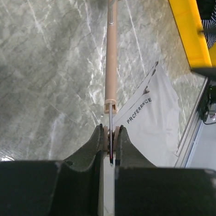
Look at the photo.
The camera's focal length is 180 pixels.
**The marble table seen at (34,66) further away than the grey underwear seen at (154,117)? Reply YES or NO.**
NO

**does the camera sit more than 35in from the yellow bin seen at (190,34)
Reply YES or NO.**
NO

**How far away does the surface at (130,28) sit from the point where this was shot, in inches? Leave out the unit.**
13.5

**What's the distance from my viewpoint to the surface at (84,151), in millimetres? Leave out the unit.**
92

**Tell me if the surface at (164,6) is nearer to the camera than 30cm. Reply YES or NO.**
NO

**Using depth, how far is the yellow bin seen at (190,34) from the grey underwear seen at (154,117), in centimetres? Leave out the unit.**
24.1

